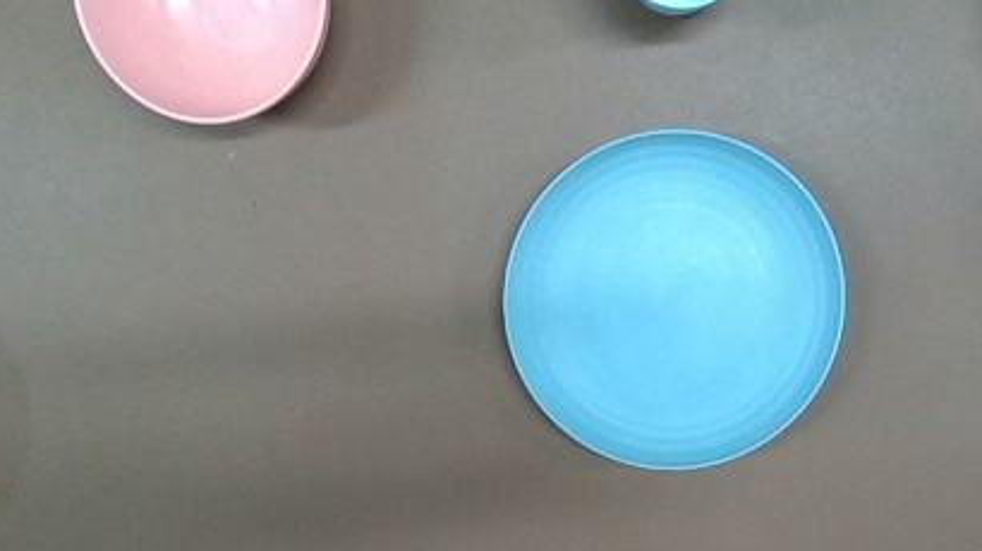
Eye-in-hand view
Prompt: Is the width of the blue plate at (674, 276) too great for fingers that open to 28 cm?
Response: Nope.

Prompt: Picture the camera frozen in place: which way must the blue plate at (674, 276) move to reach the horizontal centre of the image?
Response: Left.

